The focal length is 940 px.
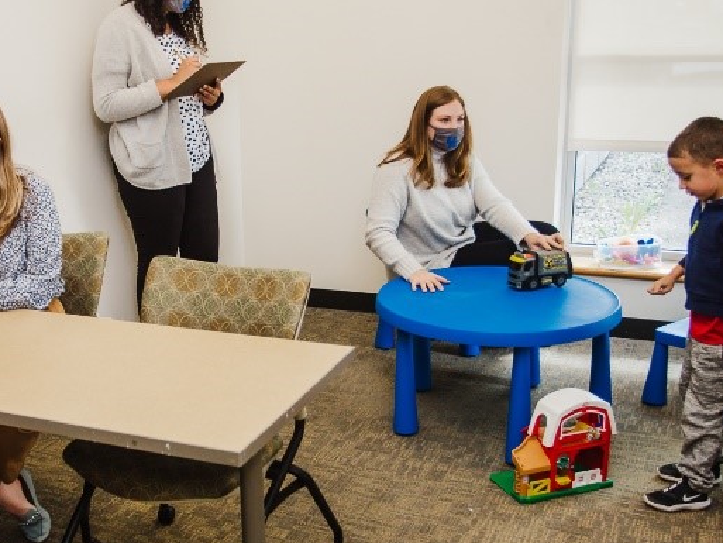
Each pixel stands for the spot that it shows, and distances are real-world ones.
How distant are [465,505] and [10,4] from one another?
7.50 feet

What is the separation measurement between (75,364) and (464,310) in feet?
4.93

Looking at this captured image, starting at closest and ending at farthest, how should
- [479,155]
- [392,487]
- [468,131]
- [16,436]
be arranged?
1. [16,436]
2. [392,487]
3. [468,131]
4. [479,155]

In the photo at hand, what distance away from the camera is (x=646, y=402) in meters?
3.70

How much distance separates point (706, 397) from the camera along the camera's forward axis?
2.91 metres

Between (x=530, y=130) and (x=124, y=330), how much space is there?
2565 mm

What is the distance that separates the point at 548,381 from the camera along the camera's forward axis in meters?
3.91

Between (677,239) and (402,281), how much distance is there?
1.60m

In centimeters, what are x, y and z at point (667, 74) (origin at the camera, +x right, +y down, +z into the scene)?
(130, -84, 424)

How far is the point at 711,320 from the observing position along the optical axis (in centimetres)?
291

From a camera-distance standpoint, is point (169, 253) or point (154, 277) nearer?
point (154, 277)

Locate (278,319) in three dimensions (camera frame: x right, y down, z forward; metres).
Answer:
(-0.22, 0.12, 2.40)

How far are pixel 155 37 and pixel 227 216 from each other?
1.42 meters

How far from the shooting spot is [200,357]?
7.09 ft

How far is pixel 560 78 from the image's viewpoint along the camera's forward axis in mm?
4295

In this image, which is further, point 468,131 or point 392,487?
point 468,131

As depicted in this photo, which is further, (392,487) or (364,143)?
(364,143)

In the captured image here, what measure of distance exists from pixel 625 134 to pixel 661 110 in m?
0.18

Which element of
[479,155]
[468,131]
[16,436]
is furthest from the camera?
[479,155]

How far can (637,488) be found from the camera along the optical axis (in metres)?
3.06

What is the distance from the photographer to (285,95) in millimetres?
4751

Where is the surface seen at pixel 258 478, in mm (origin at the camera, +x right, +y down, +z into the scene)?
(-222, 444, 1996)

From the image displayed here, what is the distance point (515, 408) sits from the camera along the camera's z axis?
3.14 m
